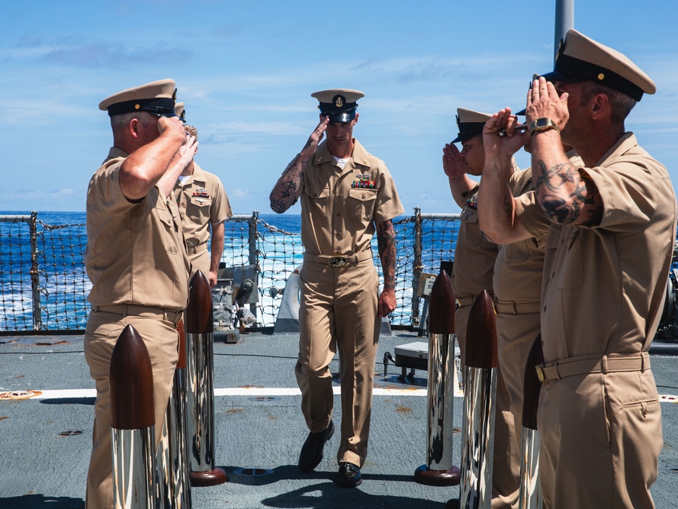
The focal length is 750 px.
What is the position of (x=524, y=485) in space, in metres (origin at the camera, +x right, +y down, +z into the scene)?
(0.67, 0.84, 2.72)

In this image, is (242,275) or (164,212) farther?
(242,275)

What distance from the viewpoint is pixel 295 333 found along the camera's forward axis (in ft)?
29.5

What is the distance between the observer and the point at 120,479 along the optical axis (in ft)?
8.39

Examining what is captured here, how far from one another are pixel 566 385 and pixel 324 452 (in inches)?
115

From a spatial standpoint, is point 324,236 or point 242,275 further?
point 242,275

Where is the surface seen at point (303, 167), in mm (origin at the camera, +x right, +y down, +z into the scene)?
(-243, -588, 5041)

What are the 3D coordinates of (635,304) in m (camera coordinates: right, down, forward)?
(0.97, 0.16, 2.45)

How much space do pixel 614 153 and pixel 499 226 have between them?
510 mm

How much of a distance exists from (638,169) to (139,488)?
78.3 inches

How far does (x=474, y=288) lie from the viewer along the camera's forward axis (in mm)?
4444

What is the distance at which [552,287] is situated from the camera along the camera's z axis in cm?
263

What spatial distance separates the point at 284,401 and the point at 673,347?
4.44m

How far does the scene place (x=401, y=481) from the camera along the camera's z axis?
4589mm

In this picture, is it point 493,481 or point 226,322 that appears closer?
point 493,481

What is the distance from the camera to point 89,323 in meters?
3.35

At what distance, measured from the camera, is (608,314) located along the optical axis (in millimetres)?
2448

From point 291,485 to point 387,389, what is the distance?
2255mm

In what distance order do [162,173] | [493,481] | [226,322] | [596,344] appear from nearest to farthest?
[596,344]
[162,173]
[493,481]
[226,322]

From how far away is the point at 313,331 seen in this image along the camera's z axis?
485 cm

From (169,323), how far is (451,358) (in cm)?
190

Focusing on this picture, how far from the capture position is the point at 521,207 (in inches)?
115

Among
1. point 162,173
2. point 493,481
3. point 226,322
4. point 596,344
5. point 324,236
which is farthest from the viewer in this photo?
point 226,322
